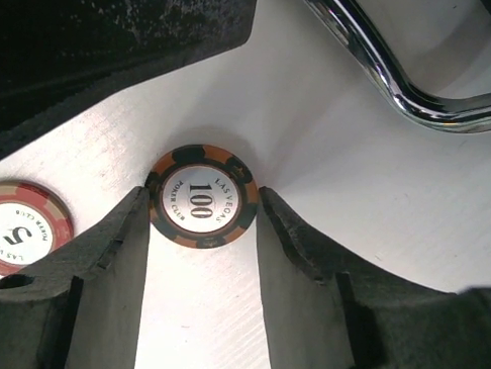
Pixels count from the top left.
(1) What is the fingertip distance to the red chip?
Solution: 68 millimeters.
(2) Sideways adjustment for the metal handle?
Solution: 80 millimeters right, more or less.
